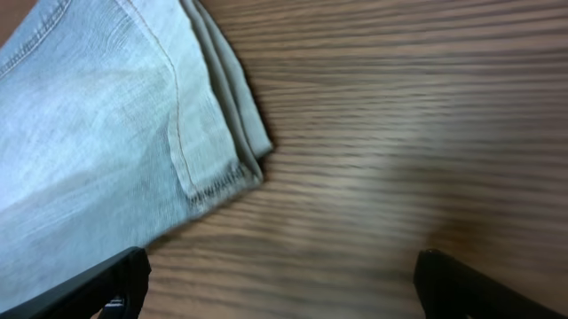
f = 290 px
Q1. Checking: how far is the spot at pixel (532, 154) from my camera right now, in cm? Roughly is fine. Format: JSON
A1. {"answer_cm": 11}

